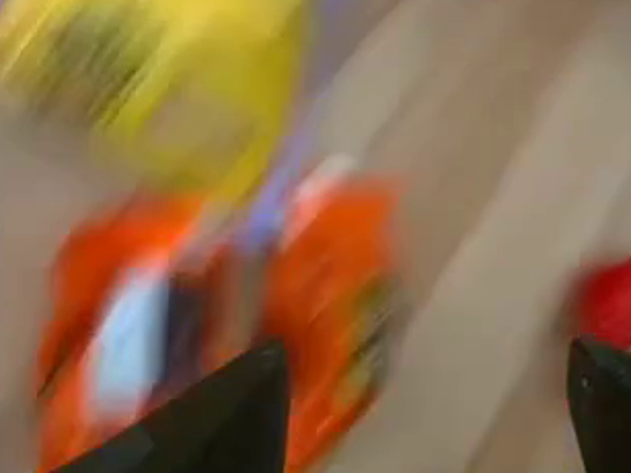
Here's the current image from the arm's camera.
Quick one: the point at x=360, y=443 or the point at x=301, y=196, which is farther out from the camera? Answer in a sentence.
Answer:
Of the point at x=301, y=196 and the point at x=360, y=443, the one farther from the camera is the point at x=360, y=443.
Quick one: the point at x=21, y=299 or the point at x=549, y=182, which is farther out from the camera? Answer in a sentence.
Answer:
Of the point at x=549, y=182 and the point at x=21, y=299, the one farther from the camera is the point at x=549, y=182.
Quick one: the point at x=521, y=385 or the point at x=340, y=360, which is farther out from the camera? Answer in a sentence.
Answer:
Of the point at x=340, y=360 and the point at x=521, y=385, the one farther from the camera is the point at x=521, y=385.
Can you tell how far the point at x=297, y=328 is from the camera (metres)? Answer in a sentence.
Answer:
Looking through the camera, the point at x=297, y=328 is about 0.162 m away.
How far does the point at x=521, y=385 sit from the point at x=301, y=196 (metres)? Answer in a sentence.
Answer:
The distance of the point at x=301, y=196 from the point at x=521, y=385 is about 0.103 m.
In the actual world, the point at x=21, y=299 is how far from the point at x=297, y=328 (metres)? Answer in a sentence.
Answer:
Taking depth into account, the point at x=21, y=299 and the point at x=297, y=328 are 0.064 m apart.
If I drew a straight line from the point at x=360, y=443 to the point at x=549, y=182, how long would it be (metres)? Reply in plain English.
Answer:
Straight-line distance, the point at x=360, y=443 to the point at x=549, y=182: 0.101 m.
